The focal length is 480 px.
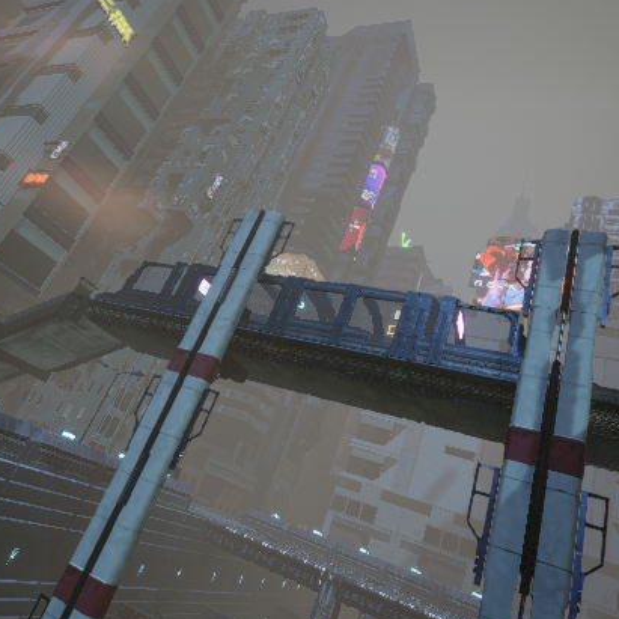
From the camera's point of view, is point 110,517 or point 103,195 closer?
point 110,517

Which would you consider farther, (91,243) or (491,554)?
(91,243)

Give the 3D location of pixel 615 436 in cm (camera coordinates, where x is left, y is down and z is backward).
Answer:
(-1006, 413, -1574)

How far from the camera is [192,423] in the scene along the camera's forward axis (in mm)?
19868

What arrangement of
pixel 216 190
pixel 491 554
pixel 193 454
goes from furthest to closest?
pixel 193 454 > pixel 216 190 > pixel 491 554

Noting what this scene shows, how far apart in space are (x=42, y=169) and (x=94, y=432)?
1031 inches

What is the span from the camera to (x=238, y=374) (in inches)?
952

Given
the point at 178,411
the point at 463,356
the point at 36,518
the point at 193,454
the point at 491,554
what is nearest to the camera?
the point at 491,554

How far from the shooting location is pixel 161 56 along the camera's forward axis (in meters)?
53.7

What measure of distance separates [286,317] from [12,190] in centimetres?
3638

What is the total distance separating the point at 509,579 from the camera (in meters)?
13.5

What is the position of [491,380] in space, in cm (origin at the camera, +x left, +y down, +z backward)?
(-655, 251, -1723)

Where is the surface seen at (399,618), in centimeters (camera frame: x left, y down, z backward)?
(-682, 2314, -3654)

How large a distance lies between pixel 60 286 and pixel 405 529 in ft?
202

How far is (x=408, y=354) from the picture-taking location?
18.7m

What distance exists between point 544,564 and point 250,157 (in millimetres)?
61791

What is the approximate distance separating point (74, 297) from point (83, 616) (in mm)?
16563

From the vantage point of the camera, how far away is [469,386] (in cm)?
1783

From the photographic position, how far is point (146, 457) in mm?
19610

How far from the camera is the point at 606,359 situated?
78424 millimetres

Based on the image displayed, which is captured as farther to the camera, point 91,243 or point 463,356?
point 91,243

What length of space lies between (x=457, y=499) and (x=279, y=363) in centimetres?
6516

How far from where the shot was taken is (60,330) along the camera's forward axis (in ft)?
96.0
